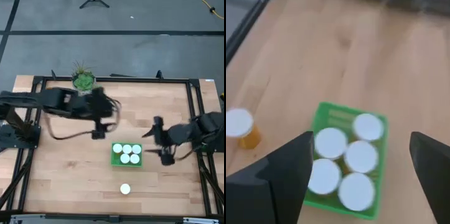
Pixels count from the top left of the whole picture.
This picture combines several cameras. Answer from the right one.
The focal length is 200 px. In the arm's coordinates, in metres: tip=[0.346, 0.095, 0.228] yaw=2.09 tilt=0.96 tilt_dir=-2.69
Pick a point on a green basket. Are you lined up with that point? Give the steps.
Green basket: pixel (330, 116)
Going straight down, the gripper lands at: (338, 203)
Error right in the image ~ -0.015 m
Error up in the image ~ 0.129 m
Image right, in the arm's axes = (cos(yaw), sin(yaw)) = (cos(2.09), sin(2.09)) = (-0.496, 0.868)
Image up, in the arm's axes = (-sin(yaw), cos(yaw)) = (-0.868, -0.496)
Move = error right * image right + error up * image up = -0.015 * (-0.496, 0.868) + 0.129 * (-0.868, -0.496) = (-0.105, -0.077) m
Goal = tip + move = (0.346, 0.095) + (-0.105, -0.077) = (0.241, 0.018) m
Distance to move = sqrt((-0.105)**2 + (-0.077)**2) = 0.130 m
Lined up (within 0.02 m)? 0.130 >= 0.02, so no
